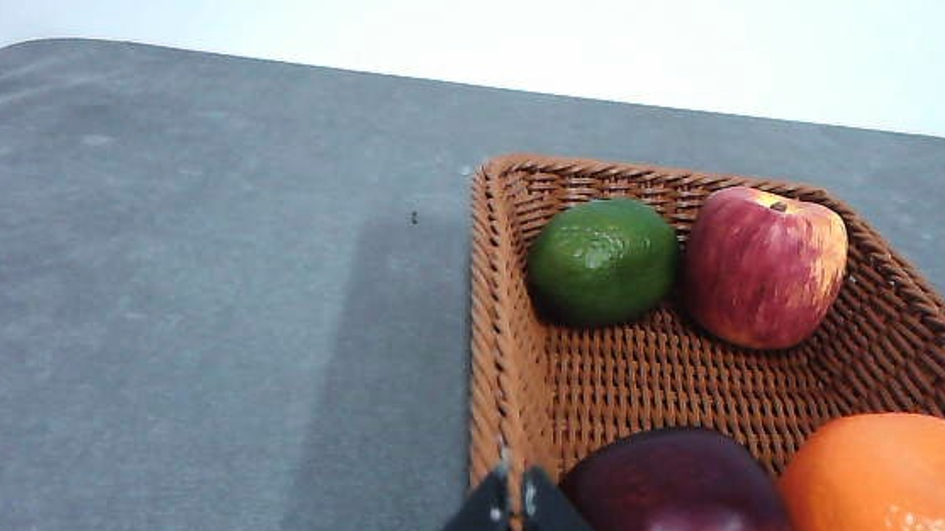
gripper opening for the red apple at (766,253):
6.9 cm
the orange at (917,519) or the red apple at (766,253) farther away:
the red apple
